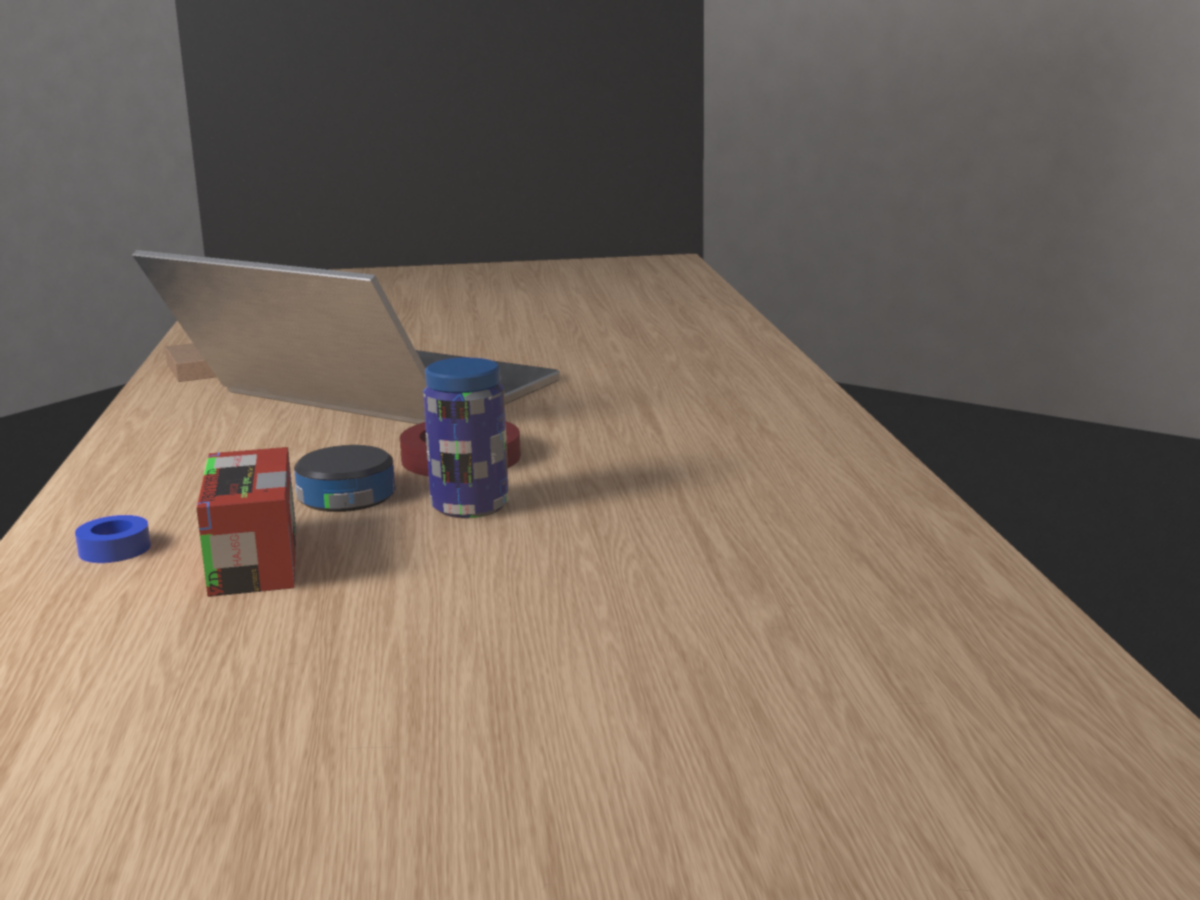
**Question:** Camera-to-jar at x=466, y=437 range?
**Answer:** approx. 3.6 feet

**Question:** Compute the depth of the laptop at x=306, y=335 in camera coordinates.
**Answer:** approx. 4.4 feet

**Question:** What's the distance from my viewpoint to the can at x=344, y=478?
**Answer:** approx. 3.7 feet

